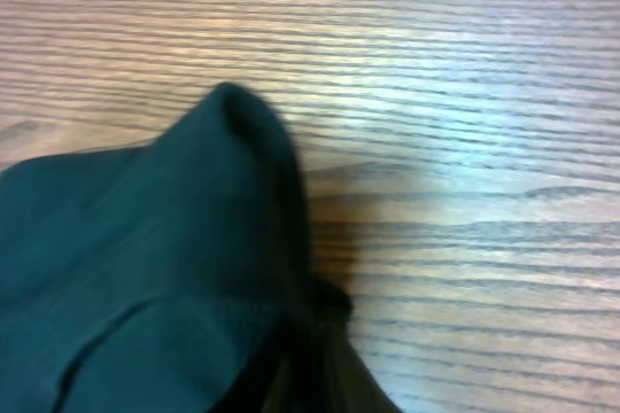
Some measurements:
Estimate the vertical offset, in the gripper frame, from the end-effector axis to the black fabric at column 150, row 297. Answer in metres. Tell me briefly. Go 0.038 m down.
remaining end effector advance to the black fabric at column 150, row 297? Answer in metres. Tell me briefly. It's 0.065 m.
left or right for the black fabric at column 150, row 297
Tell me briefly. My answer: left.
